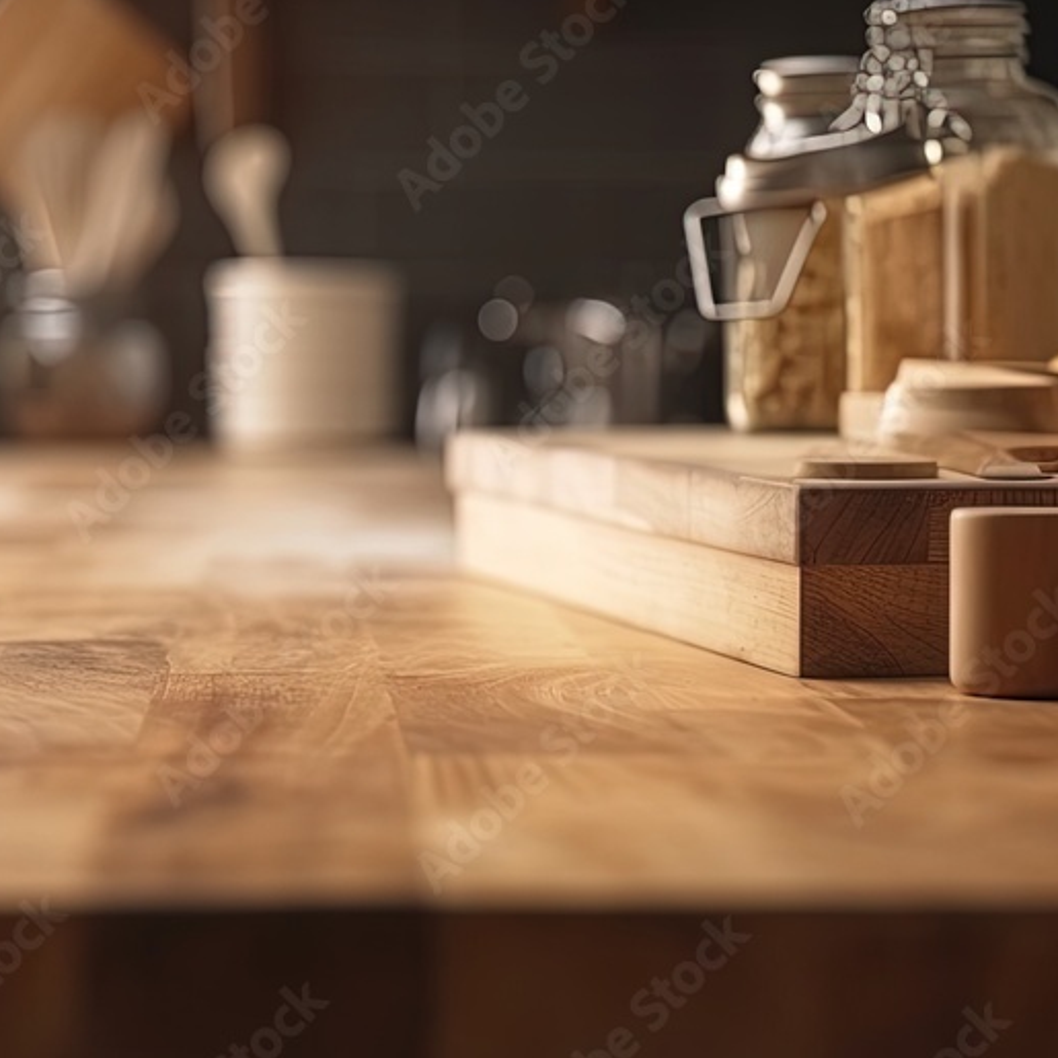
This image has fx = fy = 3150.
The scene depth at the glass jar filled with grain at (927, 196) is 4.8ft.
